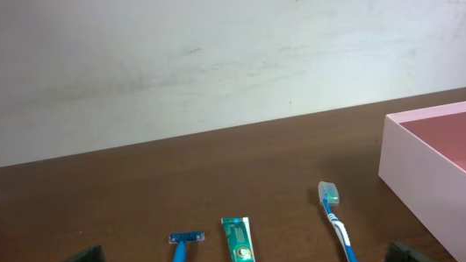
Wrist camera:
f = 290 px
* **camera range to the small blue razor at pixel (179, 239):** 344 millimeters
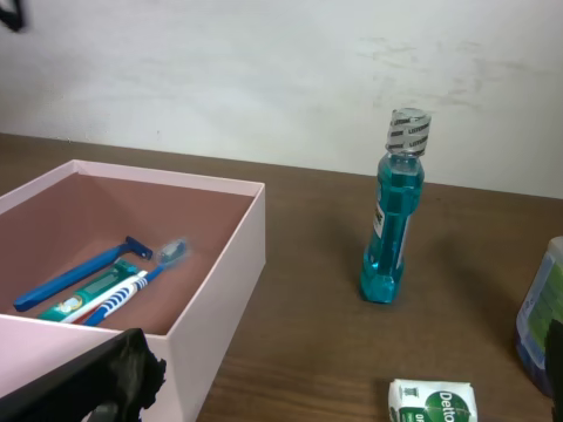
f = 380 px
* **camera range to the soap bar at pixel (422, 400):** 241 millimeters
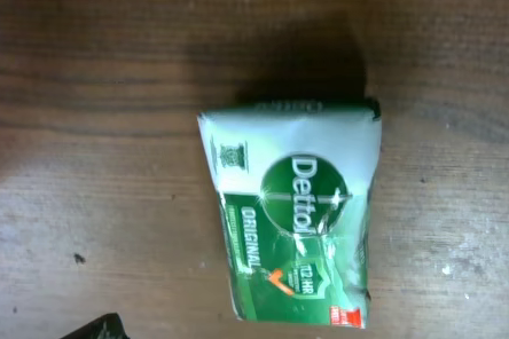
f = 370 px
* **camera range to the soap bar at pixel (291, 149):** 110 millimeters
